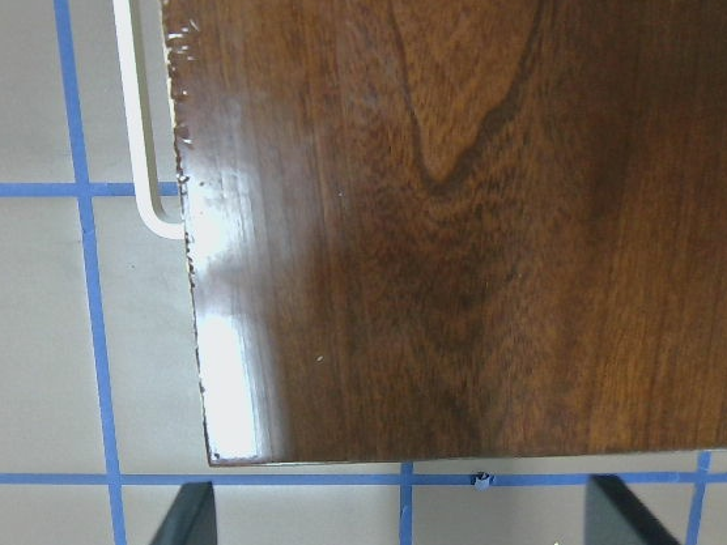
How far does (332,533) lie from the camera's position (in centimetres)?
50.6

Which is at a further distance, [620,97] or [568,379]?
[568,379]

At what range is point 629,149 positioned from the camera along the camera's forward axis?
22.6 cm

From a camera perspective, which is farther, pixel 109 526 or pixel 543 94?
pixel 109 526

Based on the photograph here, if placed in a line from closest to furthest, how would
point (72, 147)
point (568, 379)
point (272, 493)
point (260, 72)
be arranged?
point (260, 72) → point (568, 379) → point (72, 147) → point (272, 493)

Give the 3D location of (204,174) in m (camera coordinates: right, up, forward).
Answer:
(-0.060, 0.037, 0.228)

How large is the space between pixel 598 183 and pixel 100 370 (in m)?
0.399

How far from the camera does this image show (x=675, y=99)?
0.728 ft

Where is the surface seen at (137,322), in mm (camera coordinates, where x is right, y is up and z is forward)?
(-174, -38, 464)

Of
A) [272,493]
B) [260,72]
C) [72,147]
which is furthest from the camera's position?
[272,493]

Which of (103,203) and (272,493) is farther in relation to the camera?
(272,493)

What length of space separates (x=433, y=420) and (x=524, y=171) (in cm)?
10.7

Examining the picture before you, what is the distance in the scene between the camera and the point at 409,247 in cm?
23.5

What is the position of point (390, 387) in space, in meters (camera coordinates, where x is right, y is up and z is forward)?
(0.011, -0.047, 0.249)

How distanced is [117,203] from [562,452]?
34.8 cm

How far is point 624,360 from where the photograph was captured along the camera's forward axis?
0.808 ft

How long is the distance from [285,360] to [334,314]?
28 millimetres

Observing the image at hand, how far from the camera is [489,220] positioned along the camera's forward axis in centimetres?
23.2

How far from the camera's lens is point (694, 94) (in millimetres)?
221

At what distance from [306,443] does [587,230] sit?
0.142 meters

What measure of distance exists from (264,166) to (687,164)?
0.158m

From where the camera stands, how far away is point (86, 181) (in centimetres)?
43.9

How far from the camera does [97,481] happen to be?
49.4 centimetres
